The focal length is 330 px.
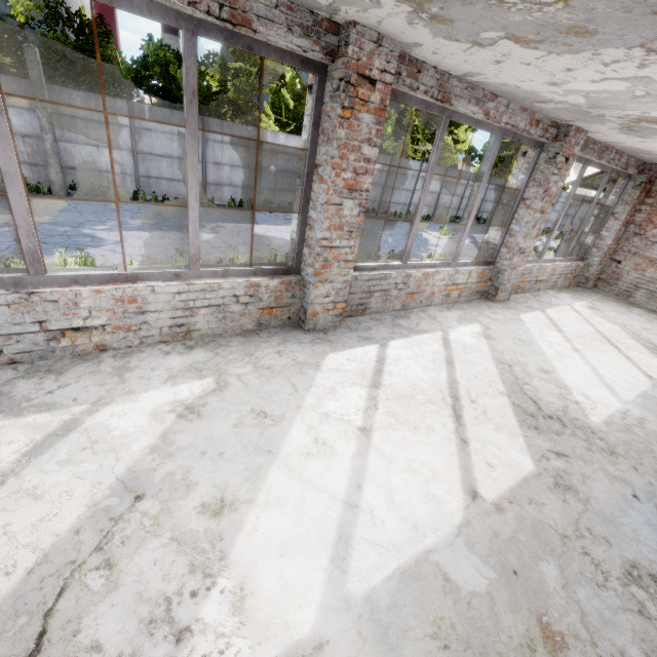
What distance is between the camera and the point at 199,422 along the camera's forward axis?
2.77m

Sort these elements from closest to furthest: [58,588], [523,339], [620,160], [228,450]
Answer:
[58,588]
[228,450]
[523,339]
[620,160]

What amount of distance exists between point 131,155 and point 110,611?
17205 mm

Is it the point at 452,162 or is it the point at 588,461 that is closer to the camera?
the point at 588,461

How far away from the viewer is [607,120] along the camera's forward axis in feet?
15.4

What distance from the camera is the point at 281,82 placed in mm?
17844

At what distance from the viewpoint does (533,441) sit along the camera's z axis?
327cm

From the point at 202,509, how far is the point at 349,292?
10.9ft

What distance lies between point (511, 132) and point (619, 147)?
3419 millimetres

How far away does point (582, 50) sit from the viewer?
264 cm

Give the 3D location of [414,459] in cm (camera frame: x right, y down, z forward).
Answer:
(73, 112, 281)

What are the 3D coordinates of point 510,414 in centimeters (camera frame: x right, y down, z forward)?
(200, 94, 360)

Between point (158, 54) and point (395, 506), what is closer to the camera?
point (395, 506)

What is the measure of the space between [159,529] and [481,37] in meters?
4.39

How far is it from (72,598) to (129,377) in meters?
1.80

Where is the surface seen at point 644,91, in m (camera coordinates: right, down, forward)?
(3.15, -2.36, 3.28)

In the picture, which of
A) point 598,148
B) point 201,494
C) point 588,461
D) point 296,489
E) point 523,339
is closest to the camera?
point 201,494

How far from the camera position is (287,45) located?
2.91 m

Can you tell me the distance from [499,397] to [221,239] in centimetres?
1041

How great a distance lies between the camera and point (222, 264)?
29.8 feet

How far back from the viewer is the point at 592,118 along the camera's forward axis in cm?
473

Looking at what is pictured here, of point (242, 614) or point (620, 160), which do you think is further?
point (620, 160)

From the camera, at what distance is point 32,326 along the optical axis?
2.91 m
